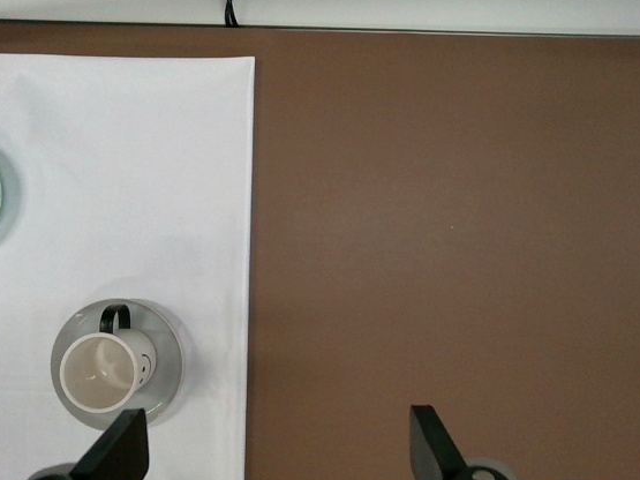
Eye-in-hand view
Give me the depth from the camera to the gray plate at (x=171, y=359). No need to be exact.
Around 61 centimeters.
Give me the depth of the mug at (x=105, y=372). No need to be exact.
Around 59 centimeters.
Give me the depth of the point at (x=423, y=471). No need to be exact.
Around 13 centimeters.
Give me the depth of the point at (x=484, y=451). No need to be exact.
Around 61 centimeters.
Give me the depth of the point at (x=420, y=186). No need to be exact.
Around 63 centimeters.
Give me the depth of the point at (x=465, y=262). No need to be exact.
Around 63 centimeters.
